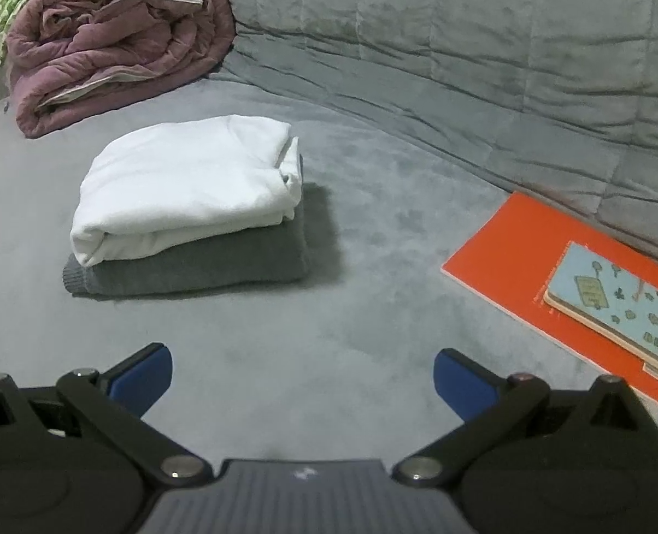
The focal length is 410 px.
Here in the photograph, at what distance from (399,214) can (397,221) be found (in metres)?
0.011

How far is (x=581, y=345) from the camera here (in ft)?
0.839

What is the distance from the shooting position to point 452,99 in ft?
1.470

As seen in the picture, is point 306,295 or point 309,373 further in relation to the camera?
point 306,295

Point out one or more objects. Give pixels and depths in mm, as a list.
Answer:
- quilted grey blanket [517, 25]: 360 mm
- rolled mauve comforter [118, 48]: 646 mm
- folded white garment [189, 184]: 267 mm
- orange notebook [517, 249]: 330 mm
- grey bed cover [353, 326]: 269 mm
- folded dark grey garment [195, 265]: 277 mm

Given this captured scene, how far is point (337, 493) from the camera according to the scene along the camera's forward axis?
0.052m

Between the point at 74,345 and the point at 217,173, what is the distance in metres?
0.162

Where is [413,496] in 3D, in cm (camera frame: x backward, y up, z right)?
(-5.2, -3.3, 1.3)

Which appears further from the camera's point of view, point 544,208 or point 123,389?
point 544,208

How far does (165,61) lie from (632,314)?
34.00 inches

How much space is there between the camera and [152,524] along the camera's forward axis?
0.042 metres

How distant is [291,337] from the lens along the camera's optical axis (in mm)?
261

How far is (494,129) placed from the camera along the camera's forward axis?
0.411m

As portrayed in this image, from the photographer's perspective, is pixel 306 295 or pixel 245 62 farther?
pixel 245 62

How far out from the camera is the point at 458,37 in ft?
1.382

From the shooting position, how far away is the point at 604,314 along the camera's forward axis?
259mm

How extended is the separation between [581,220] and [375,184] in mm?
219

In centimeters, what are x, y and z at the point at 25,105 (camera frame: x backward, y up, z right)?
(-56.2, 30.1, -56.4)
